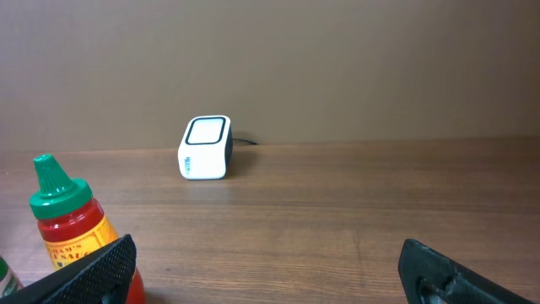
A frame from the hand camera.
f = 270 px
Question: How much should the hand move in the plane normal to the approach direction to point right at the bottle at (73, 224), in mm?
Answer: You'd move 150 mm to the left and 67 mm down.

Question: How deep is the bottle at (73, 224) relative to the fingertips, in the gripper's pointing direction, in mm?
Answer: I'd say 94 mm.

